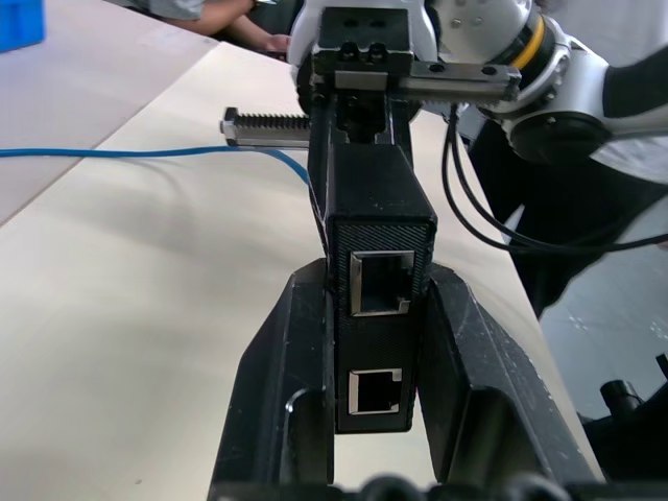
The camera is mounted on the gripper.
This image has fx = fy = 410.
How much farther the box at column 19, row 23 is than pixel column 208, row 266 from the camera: 5.0 in.
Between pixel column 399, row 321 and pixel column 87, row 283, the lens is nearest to pixel column 399, row 321.
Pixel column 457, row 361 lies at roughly 2.5 in from the camera.
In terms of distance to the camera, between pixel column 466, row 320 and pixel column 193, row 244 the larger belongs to pixel column 193, row 244.
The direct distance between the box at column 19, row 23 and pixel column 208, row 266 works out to 13.6 in.
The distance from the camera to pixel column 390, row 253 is 3.0 in.
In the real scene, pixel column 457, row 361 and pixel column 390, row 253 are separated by 0.9 in, point to point.
